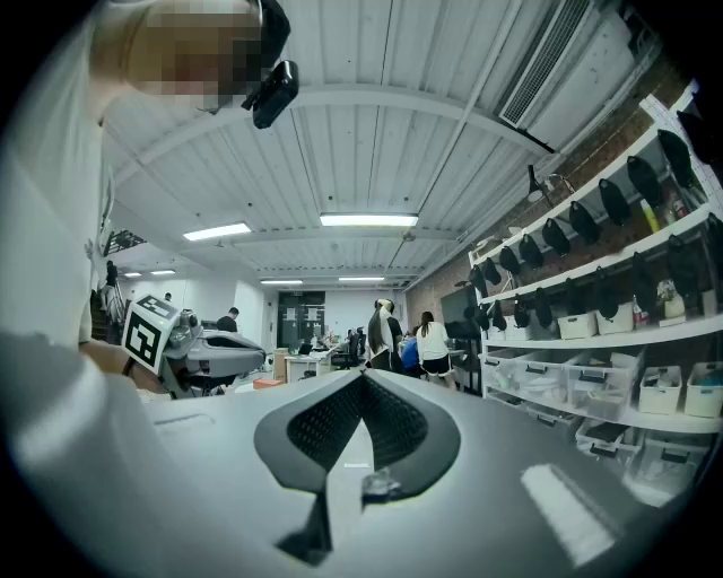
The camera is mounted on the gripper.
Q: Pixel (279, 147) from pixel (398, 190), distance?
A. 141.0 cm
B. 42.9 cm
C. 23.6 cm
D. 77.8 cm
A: A. 141.0 cm
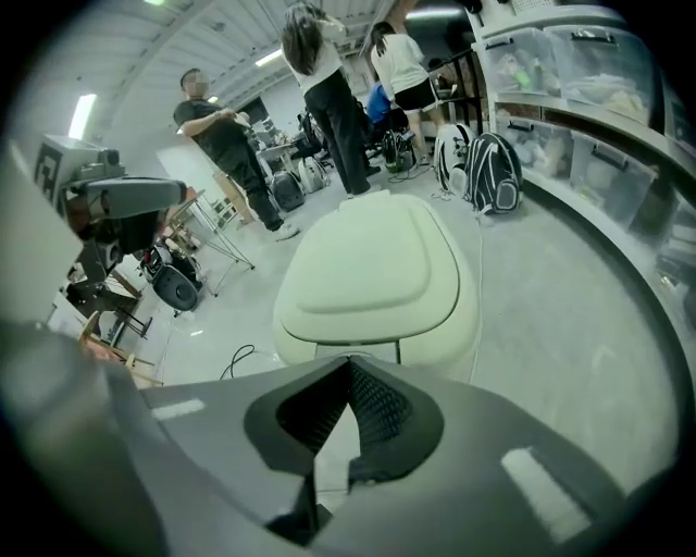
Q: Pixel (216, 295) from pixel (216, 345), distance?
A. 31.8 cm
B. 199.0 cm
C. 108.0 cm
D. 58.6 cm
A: D. 58.6 cm
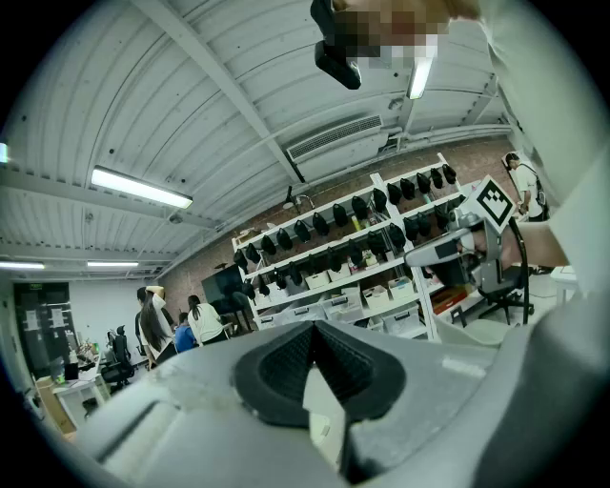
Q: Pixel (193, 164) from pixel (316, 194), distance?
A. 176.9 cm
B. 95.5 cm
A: A. 176.9 cm
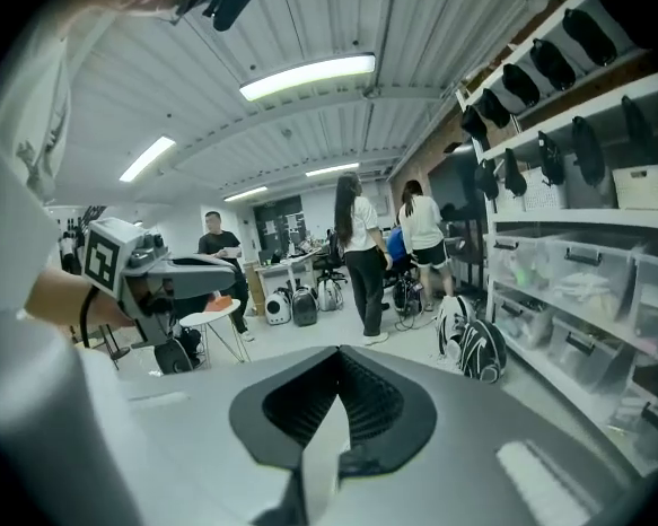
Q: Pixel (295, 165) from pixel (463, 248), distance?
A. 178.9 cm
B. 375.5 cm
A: B. 375.5 cm
